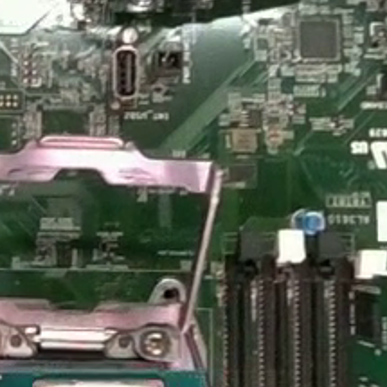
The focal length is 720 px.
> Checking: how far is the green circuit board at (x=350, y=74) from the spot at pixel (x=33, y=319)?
About 115 mm.
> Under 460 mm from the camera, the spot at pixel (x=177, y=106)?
Yes.
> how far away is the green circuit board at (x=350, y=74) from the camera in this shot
About 219 mm.
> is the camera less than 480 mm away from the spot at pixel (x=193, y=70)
Yes.
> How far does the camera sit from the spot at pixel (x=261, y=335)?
About 206 mm.
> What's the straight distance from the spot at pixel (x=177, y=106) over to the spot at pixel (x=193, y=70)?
About 12 mm.
